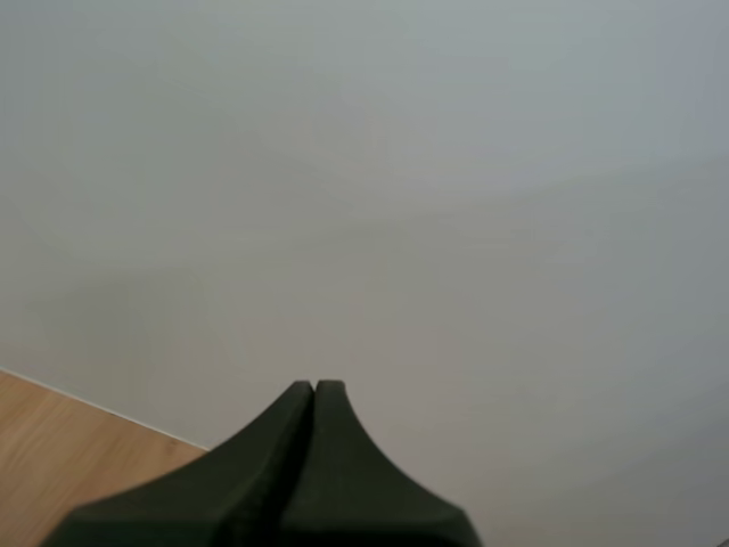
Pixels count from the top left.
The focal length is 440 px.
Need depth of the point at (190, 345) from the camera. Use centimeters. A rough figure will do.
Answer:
39 centimeters.
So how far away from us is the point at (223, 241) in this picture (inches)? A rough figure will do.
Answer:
13 inches.
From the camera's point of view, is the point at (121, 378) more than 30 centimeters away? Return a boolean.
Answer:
True
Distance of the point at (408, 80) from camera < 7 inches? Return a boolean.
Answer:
False
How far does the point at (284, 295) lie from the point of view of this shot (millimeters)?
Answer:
345 millimeters.
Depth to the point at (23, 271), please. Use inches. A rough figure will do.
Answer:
15 inches.
